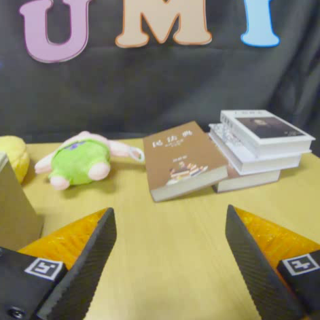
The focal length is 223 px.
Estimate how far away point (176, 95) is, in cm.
88.0
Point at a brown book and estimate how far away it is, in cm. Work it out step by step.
Location: (183, 161)
Endpoints: (146, 172), (219, 147)
Size in pixels = sqrt((219 - 146)^2 + (172 - 147)^2) = 77 px
True size: about 17.7 cm
Depth = focal length * true size / size in pixels = 223 * 17.7 / 77 = 51.3 cm
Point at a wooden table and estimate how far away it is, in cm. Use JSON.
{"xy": [168, 255], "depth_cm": 29.7}
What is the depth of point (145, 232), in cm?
34.5
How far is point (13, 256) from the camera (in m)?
0.06
